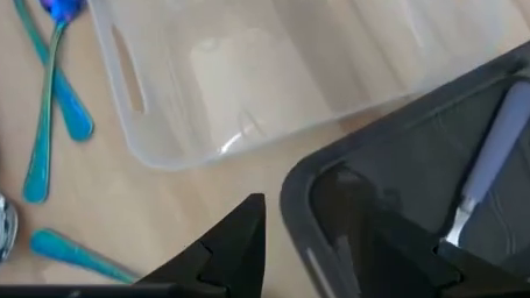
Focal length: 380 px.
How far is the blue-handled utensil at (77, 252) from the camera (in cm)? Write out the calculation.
Real size ≈ 7.8 cm
Endpoints: (30, 237), (128, 270)
Apparent size = √((128 - 30)² + (270 - 237)²) = 103 px
Depth = focal length × real size / apparent size = 380 × 7.8 / 103 = 28.8 cm
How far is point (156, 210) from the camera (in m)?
0.269
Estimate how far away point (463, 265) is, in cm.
6.5
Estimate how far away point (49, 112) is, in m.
0.285
